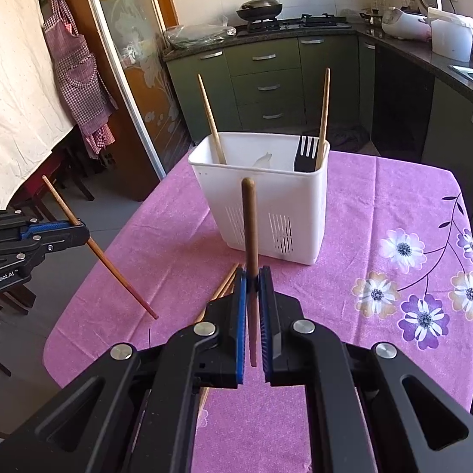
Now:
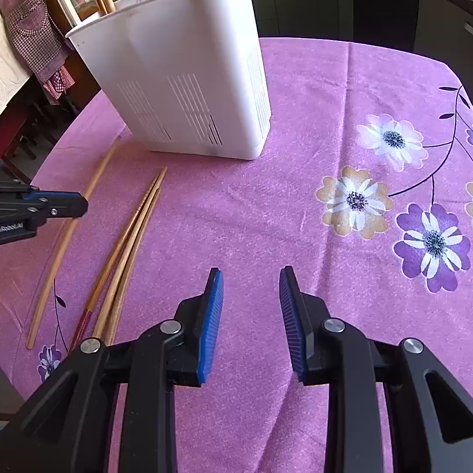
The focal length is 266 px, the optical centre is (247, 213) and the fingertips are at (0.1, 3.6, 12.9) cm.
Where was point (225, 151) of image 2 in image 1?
[292, 257]
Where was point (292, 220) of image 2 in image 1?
[337, 307]
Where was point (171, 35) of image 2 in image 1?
[280, 194]
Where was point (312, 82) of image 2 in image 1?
[349, 201]
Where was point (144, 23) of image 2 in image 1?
[263, 182]
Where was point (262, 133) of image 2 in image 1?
[319, 247]
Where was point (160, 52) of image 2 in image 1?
[268, 200]
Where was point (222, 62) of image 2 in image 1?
[310, 214]
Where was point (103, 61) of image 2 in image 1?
[219, 190]
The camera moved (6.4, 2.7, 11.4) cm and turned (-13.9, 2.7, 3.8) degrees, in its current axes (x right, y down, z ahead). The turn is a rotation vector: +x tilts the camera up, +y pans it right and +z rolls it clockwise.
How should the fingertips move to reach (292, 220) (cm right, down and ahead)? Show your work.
Match in image 1: (337, 307)
Lens distortion: too large to triangulate
Depth ≈ 19.8 cm
Right of the camera = (x - centre x) · depth / focal length = (292 - 247) · 19.8 / 266 = 3.3 cm
Down from the camera = (y - centre y) · depth / focal length = (220 - 213) · 19.8 / 266 = 0.5 cm
From the fingertips = (right, down, depth) - fingertips = (3.3, 0.5, 19.8) - (0.1, 3.6, 12.9) = (3.2, -3.1, 6.9) cm
Is that point where the fingertips would close? no
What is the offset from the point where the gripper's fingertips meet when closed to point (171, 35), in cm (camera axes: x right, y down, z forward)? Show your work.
Match in image 1: (280, 194)
Lens distortion: too large to triangulate
Depth ≈ 13.0 cm
Right of the camera ≈ -4.6 cm
Down from the camera ≈ -10.8 cm
From the fingertips = (right, down, depth) - fingertips = (-4.6, -10.8, 13.0) - (0.1, 3.6, 12.9) = (-4.7, -14.4, 0.1) cm
Is that point where the fingertips would close? no
